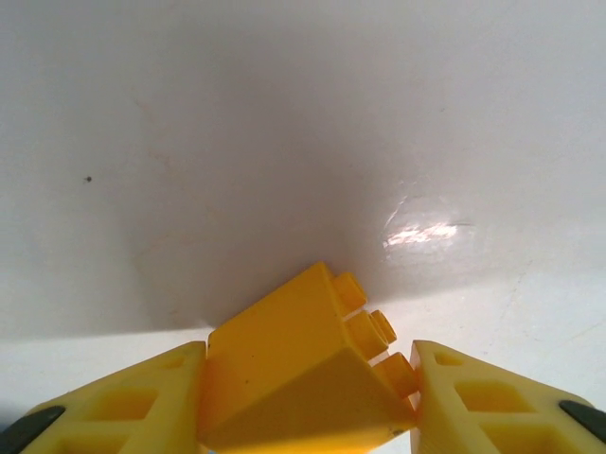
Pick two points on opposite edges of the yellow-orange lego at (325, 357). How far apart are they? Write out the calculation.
True size ~ 4.4 cm
Endpoints: (208, 359), (404, 357)
Apparent size = sqrt((404 - 208)**2 + (359 - 357)**2) = 196 px
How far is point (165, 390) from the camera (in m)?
0.071
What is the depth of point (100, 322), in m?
0.101
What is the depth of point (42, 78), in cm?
7.5
